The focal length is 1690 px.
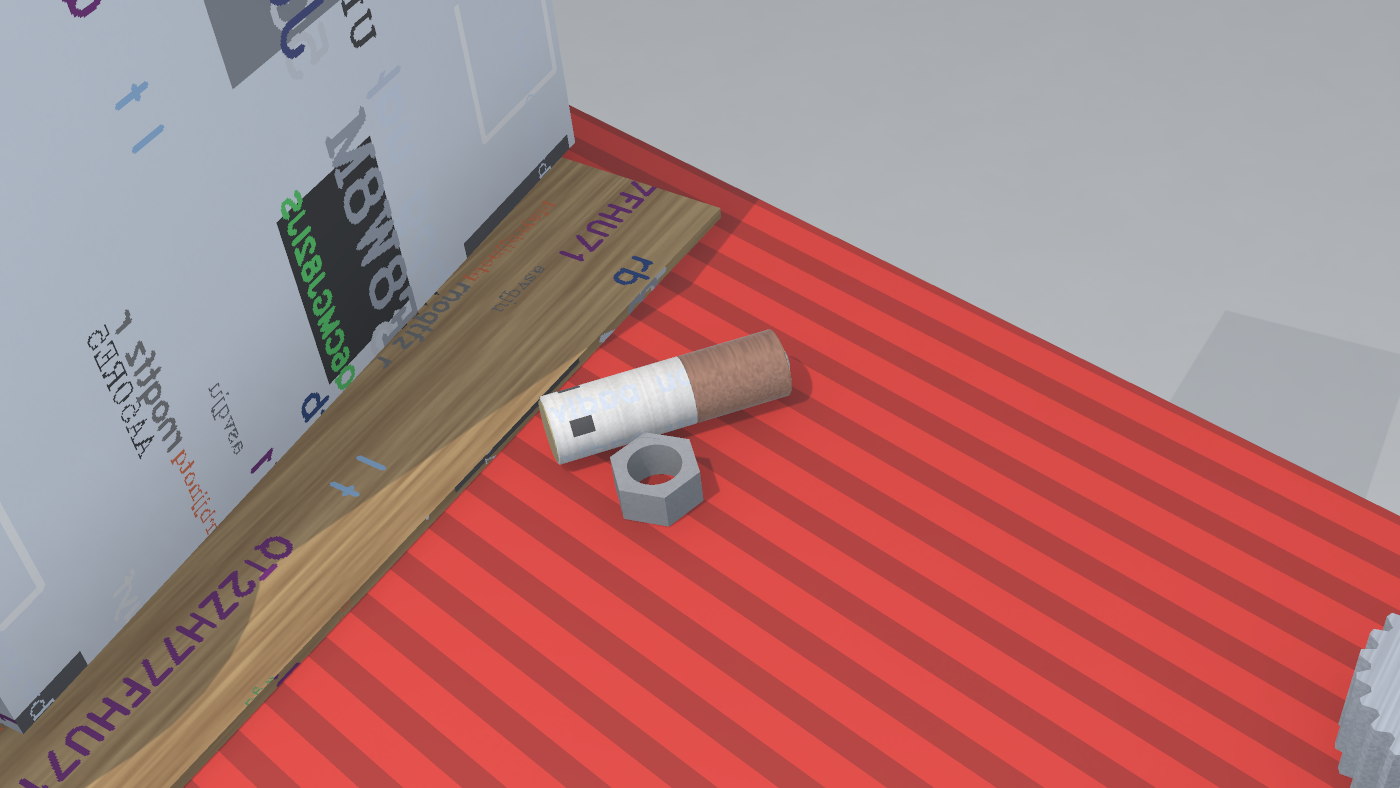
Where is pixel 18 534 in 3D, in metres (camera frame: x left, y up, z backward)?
(0.115, -0.024, -0.286)

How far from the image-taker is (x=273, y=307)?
0.33 meters

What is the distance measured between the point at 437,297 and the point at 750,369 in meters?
0.08

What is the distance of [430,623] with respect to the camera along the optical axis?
315mm

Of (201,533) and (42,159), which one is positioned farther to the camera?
(201,533)

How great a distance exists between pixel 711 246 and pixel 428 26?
82mm

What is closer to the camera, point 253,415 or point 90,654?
point 90,654

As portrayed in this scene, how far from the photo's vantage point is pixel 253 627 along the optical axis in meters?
0.31

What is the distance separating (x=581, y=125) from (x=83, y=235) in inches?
6.69

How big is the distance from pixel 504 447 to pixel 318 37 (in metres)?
0.09

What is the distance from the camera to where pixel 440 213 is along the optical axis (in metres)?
0.37

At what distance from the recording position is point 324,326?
34.6 cm

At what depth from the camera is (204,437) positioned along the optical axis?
32.2 centimetres

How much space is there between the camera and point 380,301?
0.36 meters

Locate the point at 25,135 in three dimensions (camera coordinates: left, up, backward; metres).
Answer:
(0.105, 0.040, -0.264)

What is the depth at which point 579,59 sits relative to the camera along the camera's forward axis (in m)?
1.85

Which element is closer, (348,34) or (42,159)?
(42,159)

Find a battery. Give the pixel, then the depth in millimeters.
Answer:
[665, 395], 336 millimeters
